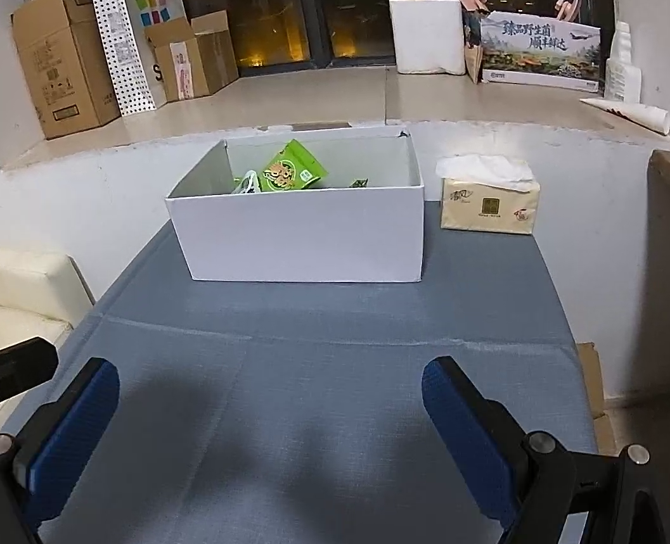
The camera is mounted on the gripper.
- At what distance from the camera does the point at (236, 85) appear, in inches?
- about 35.8 in
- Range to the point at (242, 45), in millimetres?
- about 972 mm
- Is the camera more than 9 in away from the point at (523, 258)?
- yes
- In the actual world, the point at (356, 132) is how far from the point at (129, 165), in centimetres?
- about 41.7 cm
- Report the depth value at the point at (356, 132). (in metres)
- about 0.539 m
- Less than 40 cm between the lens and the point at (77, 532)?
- yes
